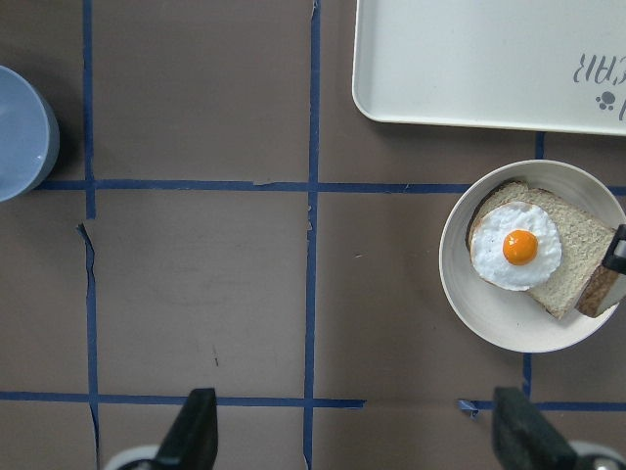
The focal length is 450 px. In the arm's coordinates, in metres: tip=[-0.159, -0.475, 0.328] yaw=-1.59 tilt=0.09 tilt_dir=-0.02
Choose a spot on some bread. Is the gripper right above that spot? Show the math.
Bread: pixel (581, 283)
Where the gripper would land: (329, 281)
Gap right in the picture ≈ 0.258 m
Gap up in the picture ≈ -0.002 m
Picture right, in the arm's axes = (cos(yaw), sin(yaw)) = (cos(-1.59), sin(-1.59)) = (-0.019, -1.000)
Picture up, in the arm's axes = (-sin(yaw), cos(yaw)) = (1.000, -0.019)
Move = gap right × picture right + gap up × picture up = 0.258 × (-0.019, -1.000) + (-0.002) × (1.000, -0.019) = (-0.007, -0.258) m
Goal = tip + move = (-0.159, -0.475) + (-0.007, -0.258) = (-0.166, -0.733) m
Length of the move = √((-0.007)² + (-0.258)²) = 0.258 m
Lined up (within 0.02 m)? 0.258 ≥ 0.02, so no
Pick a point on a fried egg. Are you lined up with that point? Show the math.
Fried egg: pixel (515, 242)
Where the gripper would land: (329, 281)
Gap right in the picture ≈ 0.186 m
Gap up in the picture ≈ 0.042 m
Picture right, in the arm's axes = (cos(yaw), sin(yaw)) = (cos(-1.59), sin(-1.59)) = (-0.019, -1.000)
Picture up, in the arm's axes = (-sin(yaw), cos(yaw)) = (1.000, -0.019)
Move = gap right × picture right + gap up × picture up = 0.186 × (-0.019, -1.000) + 0.042 × (1.000, -0.019) = (0.038, -0.187) m
Goal = tip + move = (-0.159, -0.475) + (0.038, -0.187) = (-0.121, -0.662) m
Length of the move = √(0.038² + (-0.187)²) = 0.191 m
Lined up (within 0.02 m)? 0.191 ≥ 0.02, so no
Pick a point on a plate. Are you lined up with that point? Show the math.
Plate: pixel (507, 318)
Where the gripper would land: (329, 281)
Gap right in the picture ≈ 0.191 m
Gap up in the picture ≈ -0.042 m
Picture right, in the arm's axes = (cos(yaw), sin(yaw)) = (cos(-1.59), sin(-1.59)) = (-0.019, -1.000)
Picture up, in the arm's axes = (-sin(yaw), cos(yaw)) = (1.000, -0.019)
Move = gap right × picture right + gap up × picture up = 0.191 × (-0.019, -1.000) + (-0.042) × (1.000, -0.019) = (-0.046, -0.190) m
Goal = tip + move = (-0.159, -0.475) + (-0.046, -0.190) = (-0.205, -0.665) m
Length of the move = √((-0.046)² + (-0.190)²) = 0.195 m
Lined up (within 0.02 m)? 0.195 ≥ 0.02, so no
